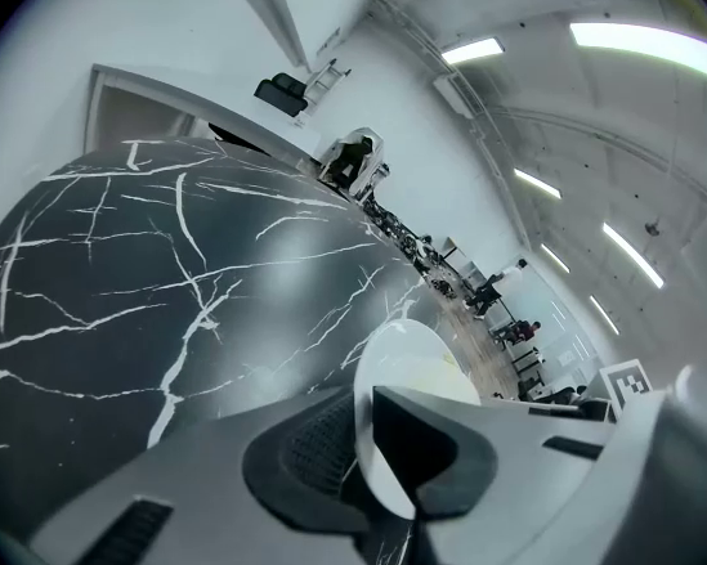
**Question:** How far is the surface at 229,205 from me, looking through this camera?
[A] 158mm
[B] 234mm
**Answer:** [B]

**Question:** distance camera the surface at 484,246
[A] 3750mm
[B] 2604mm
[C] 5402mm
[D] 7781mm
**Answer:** [C]

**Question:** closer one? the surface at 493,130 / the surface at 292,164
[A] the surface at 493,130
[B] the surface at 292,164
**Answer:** [B]

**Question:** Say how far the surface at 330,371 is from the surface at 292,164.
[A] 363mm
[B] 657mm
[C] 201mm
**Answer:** [B]

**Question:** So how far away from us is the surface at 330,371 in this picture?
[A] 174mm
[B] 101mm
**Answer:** [A]

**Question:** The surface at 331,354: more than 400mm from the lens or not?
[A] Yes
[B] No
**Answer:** [B]

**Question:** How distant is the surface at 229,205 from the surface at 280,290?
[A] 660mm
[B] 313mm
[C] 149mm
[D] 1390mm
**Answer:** [C]

